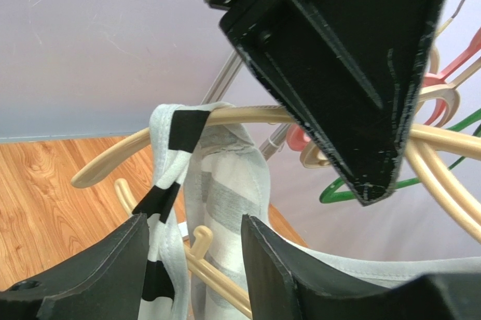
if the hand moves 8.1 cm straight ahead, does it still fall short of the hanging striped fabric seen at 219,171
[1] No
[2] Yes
1
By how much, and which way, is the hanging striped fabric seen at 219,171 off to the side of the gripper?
1.2 cm to the right.
